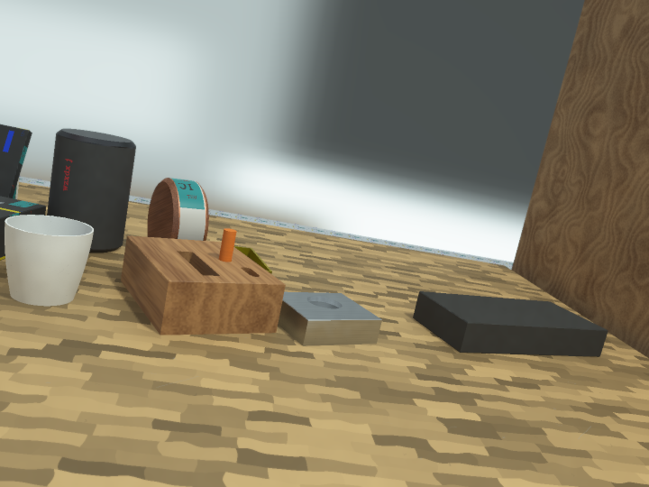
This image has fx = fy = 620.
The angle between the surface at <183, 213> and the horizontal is 65 degrees.
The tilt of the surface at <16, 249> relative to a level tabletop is 84 degrees.
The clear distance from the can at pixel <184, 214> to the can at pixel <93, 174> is 2.0 cm.
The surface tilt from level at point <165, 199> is 90 degrees.
